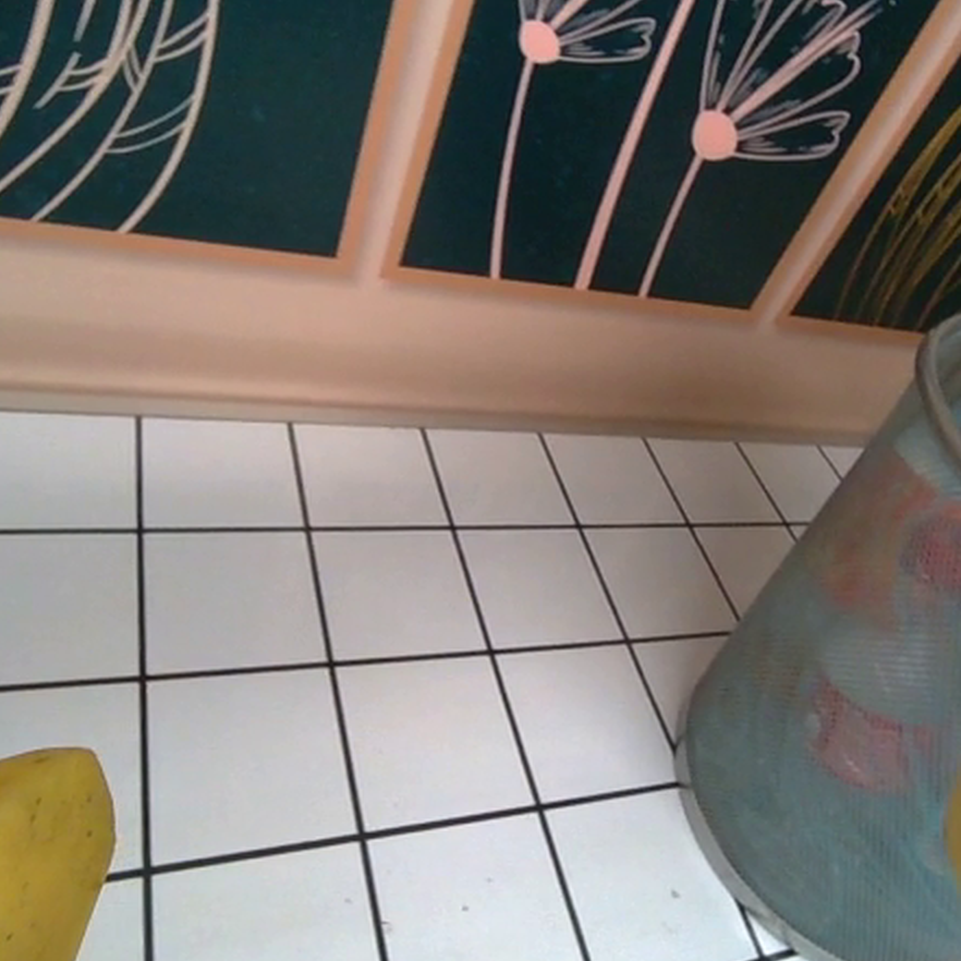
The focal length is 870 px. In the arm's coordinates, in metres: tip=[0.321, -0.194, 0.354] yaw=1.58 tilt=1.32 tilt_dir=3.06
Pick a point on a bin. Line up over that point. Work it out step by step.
Bin: pixel (920, 637)
Going straight down, the gripper lands: below the picture
Gap right in the picture ≈ 0.221 m
Gap up in the picture ≈ 0.173 m
Picture right, in the arm's axes = (cos(yaw), sin(yaw)) = (cos(1.58), sin(1.58)) = (-0.009, 1.000)
Picture up, in the arm's axes = (-sin(yaw), cos(yaw)) = (-1.000, -0.009)
Move = gap right × picture right + gap up × picture up = 0.221 × (-0.009, 1.000) + 0.173 × (-1.000, -0.009) = (-0.175, 0.219) m
New position = tip + move = (0.321, -0.194) + (-0.175, 0.219) = (0.146, 0.025) m
Length of the move = √((-0.175)² + 0.219²) = 0.280 m
Lined up before moving (within 0.02 m)? 0.280 ≥ 0.02, so no
